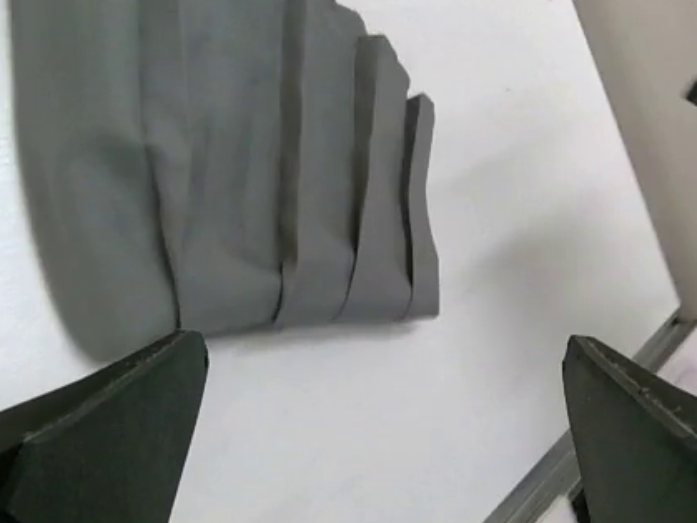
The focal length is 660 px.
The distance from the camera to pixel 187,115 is 0.360 m.
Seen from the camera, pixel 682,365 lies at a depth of 0.721 m.
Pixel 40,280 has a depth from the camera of 0.311 m.
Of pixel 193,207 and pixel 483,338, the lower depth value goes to pixel 193,207.
